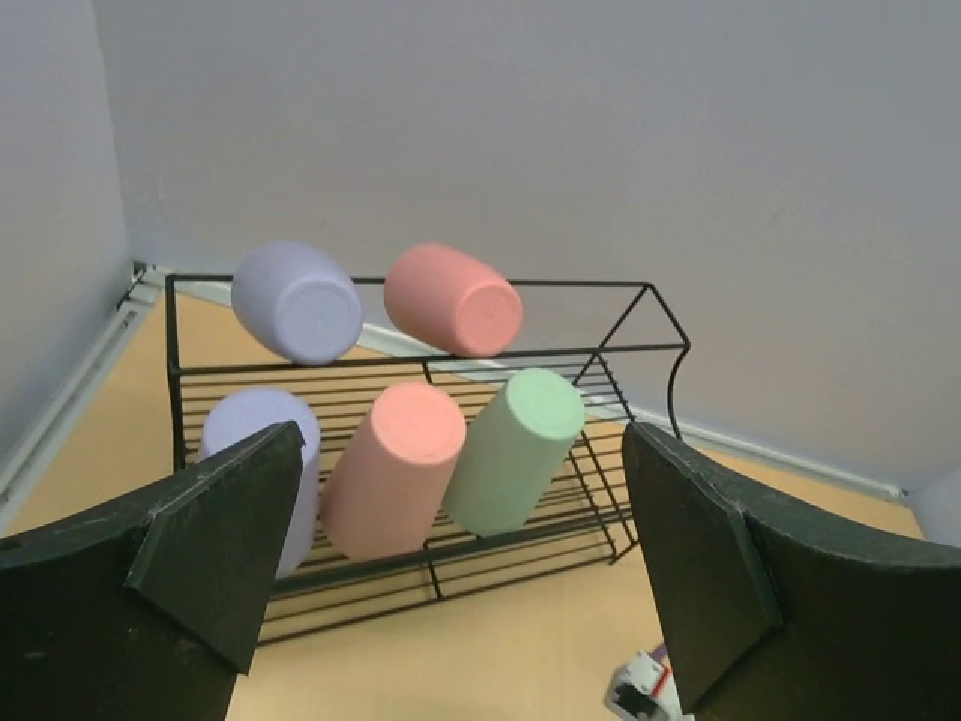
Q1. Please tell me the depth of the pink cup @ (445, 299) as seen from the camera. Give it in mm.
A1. 392 mm

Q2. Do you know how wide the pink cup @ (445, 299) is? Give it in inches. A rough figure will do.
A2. 3 in

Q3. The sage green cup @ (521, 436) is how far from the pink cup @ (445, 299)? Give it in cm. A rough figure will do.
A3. 10 cm

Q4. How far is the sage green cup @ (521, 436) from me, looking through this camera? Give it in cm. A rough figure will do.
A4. 39 cm

